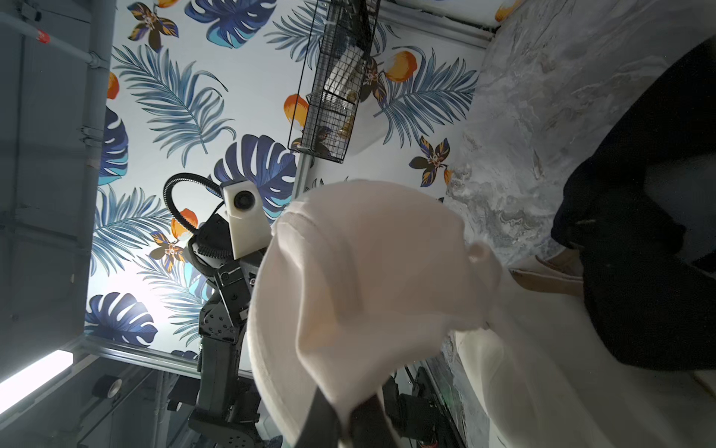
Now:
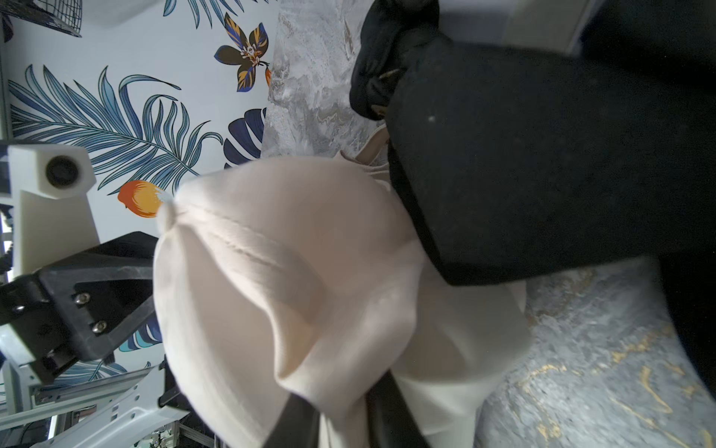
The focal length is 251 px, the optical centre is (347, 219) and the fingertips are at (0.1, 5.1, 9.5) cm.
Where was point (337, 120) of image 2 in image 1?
[522, 224]
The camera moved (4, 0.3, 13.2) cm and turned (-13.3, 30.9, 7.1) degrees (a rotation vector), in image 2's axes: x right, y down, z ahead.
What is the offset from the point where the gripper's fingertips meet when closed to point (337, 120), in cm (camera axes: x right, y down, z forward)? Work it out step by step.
Same point in image 1: (522, 224)
Lens distortion: small, but non-square pixels can throw off triangulation
Depth by eye ≈ 30.1 cm
Right of the camera ≈ -1.2 cm
Down from the camera ≈ -11.0 cm
Offset = (right, down, depth) − fingertips = (-1.2, -11.0, 30.1) − (0.1, 5.1, 9.5) = (-1.3, -16.1, 20.6) cm
Between the fingers? no
